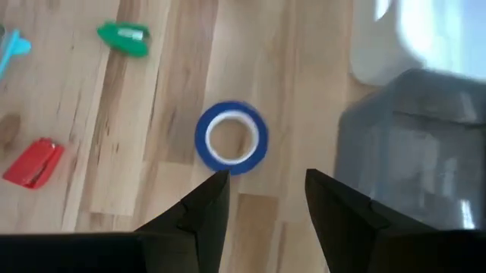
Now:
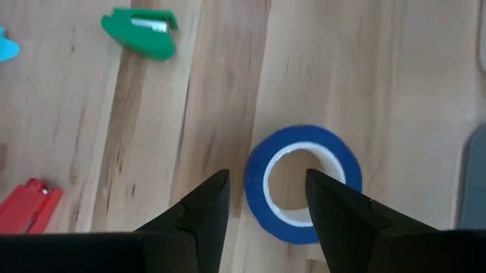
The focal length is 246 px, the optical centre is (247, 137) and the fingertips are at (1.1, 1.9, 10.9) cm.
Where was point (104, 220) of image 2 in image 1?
[95, 169]
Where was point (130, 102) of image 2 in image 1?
[116, 87]
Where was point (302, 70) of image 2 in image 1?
[236, 67]
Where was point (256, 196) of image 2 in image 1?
[201, 144]
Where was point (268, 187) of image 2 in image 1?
[209, 139]
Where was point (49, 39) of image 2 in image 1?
[54, 40]
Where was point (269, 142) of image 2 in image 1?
[210, 111]
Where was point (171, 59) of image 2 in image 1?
[145, 58]
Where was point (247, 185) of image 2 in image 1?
[196, 139]
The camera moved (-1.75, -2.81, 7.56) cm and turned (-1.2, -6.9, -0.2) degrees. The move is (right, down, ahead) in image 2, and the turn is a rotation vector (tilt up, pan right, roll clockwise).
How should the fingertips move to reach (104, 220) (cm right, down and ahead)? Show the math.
Match in image 1: (95, 169)
Lens distortion: small
Corrected for the turn = (95, 169) rotated by (1.2, 6.9, 0.2) degrees = (133, 161)
Parallax in y = 161 - 220 = -59 px
Pixels from centre = 161 - 137 = 24 px
Depth = (focal length * move down - pixels from centre * move ahead) / parallax = (246 * (-2.81) - 24 * 7.56) / (-59) = (-691.26 - 181.44) / (-59) = -872.7 / (-59) = 14.8 cm
Right of the camera = (x - centre x) * depth / focal length = (104 - 247) * 14.8 / 246 = -8.6 cm
Down from the camera = (y - centre y) * depth / focal length = (220 - 137) * 14.8 / 246 = 5.0 cm
Offset = (right, down, depth) - fingertips = (-8.6, 5.0, 14.8) - (1.1, 1.9, 10.9) = (-9.7, 3.1, 3.9) cm
Is that point where the fingertips would close? no
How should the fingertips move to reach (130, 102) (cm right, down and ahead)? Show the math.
Match in image 1: (116, 87)
Lens distortion: small, but the parallax is too slight for a reliable depth
Depth: about 15.1 cm
Right of the camera = (x - centre x) * depth / focal length = (130 - 247) * 15.1 / 246 = -7.2 cm
Down from the camera = (y - centre y) * depth / focal length = (102 - 137) * 15.1 / 246 = -2.1 cm
Offset = (right, down, depth) - fingertips = (-7.2, -2.1, 15.1) - (1.1, 1.9, 10.9) = (-8.3, -4.0, 4.2) cm
Is that point where the fingertips would close? no
